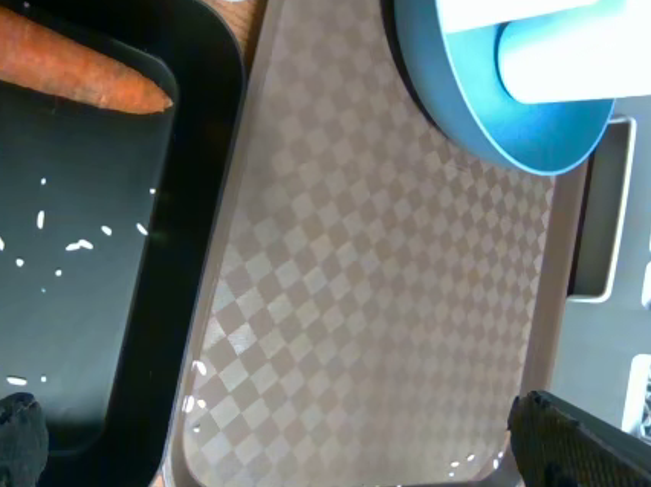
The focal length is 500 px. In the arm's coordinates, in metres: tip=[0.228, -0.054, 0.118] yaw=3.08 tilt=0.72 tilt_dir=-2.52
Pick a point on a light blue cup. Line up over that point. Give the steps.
Light blue cup: pixel (538, 138)
Where the gripper would land: (97, 320)
Gap right in the picture ≈ 0.275 m
Gap up in the picture ≈ 0.100 m
Picture right, in the arm's axes = (cos(yaw), sin(yaw)) = (cos(3.08), sin(3.08)) = (-0.998, 0.062)
Picture up, in the arm's axes = (-sin(yaw), cos(yaw)) = (-0.062, -0.998)
Move = gap right × picture right + gap up × picture up = 0.275 × (-0.998, 0.062) + 0.100 × (-0.062, -0.998) = (-0.281, -0.083) m
New position = tip + move = (0.228, -0.054) + (-0.281, -0.083) = (-0.053, -0.137) m
Distance to move = √((-0.281)² + (-0.083)²) = 0.293 m
Lined up already (within 0.02 m)? 0.293 ≥ 0.02, so no
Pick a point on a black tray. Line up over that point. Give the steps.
Black tray: pixel (127, 14)
Where the gripper would land: (97, 320)
Gap right in the picture ≈ 0.005 m
Gap up in the picture ≈ 0.116 m
Picture right, in the arm's axes = (cos(yaw), sin(yaw)) = (cos(3.08), sin(3.08)) = (-0.998, 0.062)
Picture up, in the arm's axes = (-sin(yaw), cos(yaw)) = (-0.062, -0.998)
Move = gap right × picture right + gap up × picture up = 0.005 × (-0.998, 0.062) + 0.116 × (-0.062, -0.998) = (-0.012, -0.115) m
New position = tip + move = (0.228, -0.054) + (-0.012, -0.115) = (0.216, -0.169) m
Distance to move = √((-0.012)² + (-0.115)²) = 0.116 m
Lined up already (within 0.02 m)? 0.116 ≥ 0.02, so no
